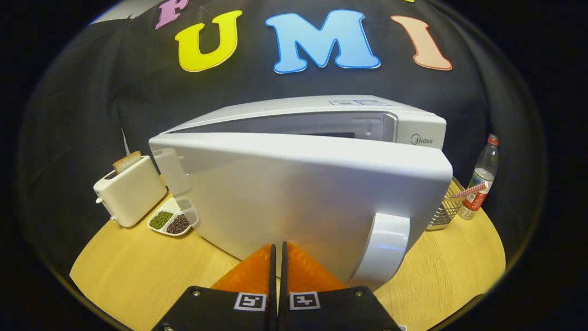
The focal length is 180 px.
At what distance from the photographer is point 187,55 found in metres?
0.502

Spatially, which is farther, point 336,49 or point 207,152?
point 336,49

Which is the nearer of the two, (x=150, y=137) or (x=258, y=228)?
(x=258, y=228)

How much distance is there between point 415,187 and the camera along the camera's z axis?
8.0cm

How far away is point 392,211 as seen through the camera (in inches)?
3.64

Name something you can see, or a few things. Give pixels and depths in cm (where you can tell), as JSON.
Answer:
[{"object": "white toaster", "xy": [130, 192], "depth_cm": 34.3}, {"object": "round wooden table", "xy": [133, 277]}, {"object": "plastic bottle", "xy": [479, 177]}, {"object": "white microwave", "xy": [409, 128], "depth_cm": 16.6}, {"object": "curved door handle", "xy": [385, 247]}, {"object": "wire basket", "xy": [444, 212]}]

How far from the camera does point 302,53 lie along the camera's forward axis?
19.41 inches

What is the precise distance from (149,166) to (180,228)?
26.8cm

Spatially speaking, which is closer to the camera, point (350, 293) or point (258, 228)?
point (350, 293)

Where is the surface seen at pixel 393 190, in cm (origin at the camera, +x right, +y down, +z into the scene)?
(5.4, 1.4, 8.7)

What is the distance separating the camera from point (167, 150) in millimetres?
182

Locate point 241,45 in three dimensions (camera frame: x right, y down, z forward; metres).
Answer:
(-0.176, -0.502, 0.492)

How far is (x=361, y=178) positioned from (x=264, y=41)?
0.654 metres

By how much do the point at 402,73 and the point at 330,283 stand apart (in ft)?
2.158

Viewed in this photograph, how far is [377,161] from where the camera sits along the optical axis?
87 millimetres

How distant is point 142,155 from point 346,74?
100.7 centimetres

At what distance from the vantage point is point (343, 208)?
0.345ft

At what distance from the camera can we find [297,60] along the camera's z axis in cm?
50.8
